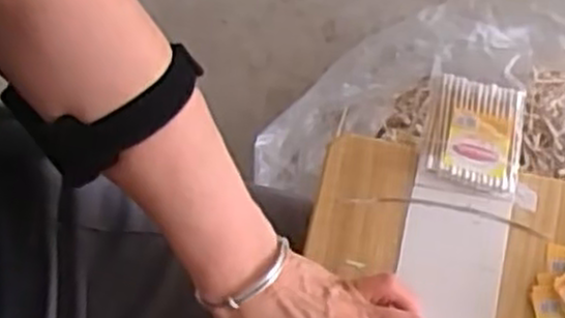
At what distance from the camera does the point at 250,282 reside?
0.420m

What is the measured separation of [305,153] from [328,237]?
0.424 meters

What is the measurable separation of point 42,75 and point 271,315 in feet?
0.553

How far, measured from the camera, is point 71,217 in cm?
47.0

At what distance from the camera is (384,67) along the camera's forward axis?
92.5 centimetres

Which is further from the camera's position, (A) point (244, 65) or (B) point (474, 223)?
(A) point (244, 65)

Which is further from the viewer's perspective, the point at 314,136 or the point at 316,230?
the point at 314,136

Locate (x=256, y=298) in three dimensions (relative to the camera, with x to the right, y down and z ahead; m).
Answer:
(-0.014, 0.074, 0.425)

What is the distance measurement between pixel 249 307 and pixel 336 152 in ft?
0.421

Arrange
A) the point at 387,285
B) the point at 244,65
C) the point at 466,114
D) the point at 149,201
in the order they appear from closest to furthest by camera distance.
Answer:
the point at 149,201, the point at 387,285, the point at 466,114, the point at 244,65

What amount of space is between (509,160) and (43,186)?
0.913 ft

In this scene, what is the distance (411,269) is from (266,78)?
24.40 inches

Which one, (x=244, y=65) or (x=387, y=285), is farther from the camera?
(x=244, y=65)

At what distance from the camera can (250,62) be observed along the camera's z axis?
42.23 inches

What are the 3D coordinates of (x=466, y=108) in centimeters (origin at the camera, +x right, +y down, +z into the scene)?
(11.7, -3.2, 50.3)

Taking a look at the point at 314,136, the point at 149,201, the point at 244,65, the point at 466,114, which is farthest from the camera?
the point at 244,65

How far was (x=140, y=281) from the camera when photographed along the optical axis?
482 millimetres

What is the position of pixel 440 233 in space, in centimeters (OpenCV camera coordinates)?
(9.7, 4.6, 48.5)

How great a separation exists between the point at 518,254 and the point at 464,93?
0.351 ft

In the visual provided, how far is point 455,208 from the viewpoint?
489 millimetres

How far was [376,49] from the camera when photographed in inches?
36.64

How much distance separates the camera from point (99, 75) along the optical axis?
1.212 feet

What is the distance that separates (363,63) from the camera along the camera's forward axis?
0.929 m
